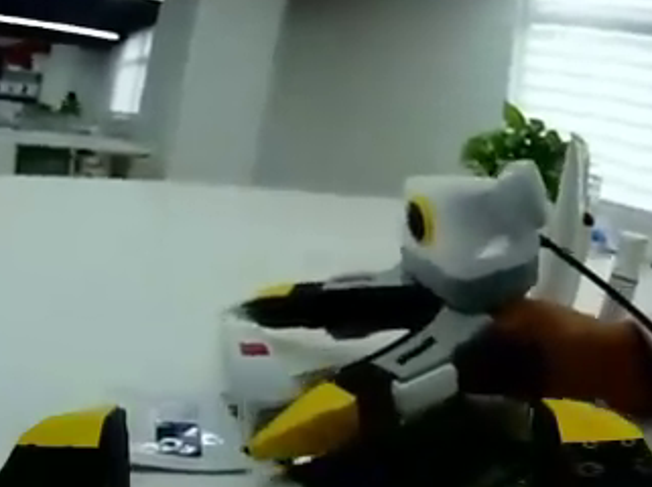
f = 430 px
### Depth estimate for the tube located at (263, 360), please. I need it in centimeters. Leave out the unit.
22.4

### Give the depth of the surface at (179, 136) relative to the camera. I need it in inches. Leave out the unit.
107.2

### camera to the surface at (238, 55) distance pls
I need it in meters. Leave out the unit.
2.833

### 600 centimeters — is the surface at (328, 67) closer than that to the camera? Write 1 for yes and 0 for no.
1

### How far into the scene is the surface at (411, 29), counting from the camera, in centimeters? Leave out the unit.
300.5

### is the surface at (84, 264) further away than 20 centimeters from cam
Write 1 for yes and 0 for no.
1

